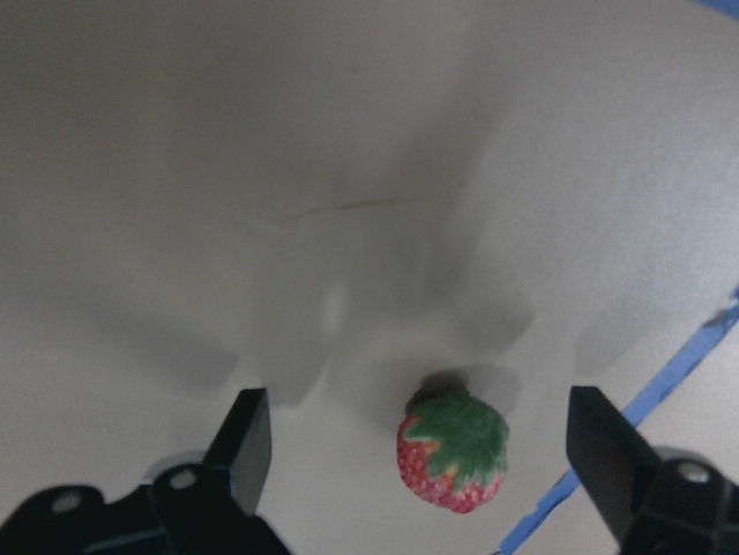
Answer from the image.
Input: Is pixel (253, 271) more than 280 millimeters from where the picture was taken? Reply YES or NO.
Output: NO
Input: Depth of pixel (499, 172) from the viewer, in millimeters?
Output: 115 millimeters
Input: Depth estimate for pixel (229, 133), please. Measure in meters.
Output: 0.104 meters
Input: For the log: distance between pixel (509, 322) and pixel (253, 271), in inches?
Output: 2.6 inches
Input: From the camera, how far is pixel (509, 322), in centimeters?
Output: 14.3 centimeters
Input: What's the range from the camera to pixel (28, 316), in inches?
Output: 5.0 inches
